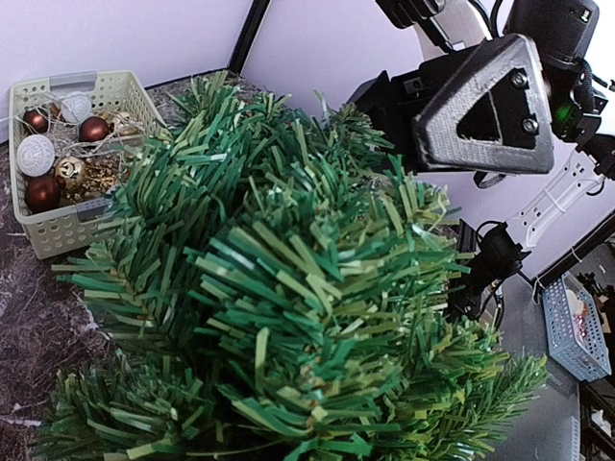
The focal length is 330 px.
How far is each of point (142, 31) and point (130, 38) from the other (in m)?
0.030

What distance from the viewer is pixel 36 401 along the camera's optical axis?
210 millimetres

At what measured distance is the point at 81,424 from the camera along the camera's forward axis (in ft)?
0.231

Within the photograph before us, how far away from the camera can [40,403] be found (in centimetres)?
21.1

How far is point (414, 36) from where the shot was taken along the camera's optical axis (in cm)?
60.2

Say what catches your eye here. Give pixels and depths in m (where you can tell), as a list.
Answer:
- pale green basket [77,206]: 0.270 m
- tree [287,288]

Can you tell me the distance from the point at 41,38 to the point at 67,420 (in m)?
0.533

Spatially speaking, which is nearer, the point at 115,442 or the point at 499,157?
the point at 115,442

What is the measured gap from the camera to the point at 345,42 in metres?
0.682

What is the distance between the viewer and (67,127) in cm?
40.5

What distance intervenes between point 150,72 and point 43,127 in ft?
0.955

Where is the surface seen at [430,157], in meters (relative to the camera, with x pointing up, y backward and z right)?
(0.026, -0.107, 0.046)

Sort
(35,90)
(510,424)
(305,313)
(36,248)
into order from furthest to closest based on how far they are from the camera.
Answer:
1. (510,424)
2. (35,90)
3. (36,248)
4. (305,313)

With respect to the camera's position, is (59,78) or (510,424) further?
(510,424)

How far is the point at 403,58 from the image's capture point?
642 mm

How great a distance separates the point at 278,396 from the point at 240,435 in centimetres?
1.8

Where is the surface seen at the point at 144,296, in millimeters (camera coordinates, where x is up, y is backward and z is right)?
(-18, -85, -44)

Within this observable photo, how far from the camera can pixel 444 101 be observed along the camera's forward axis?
10.5cm
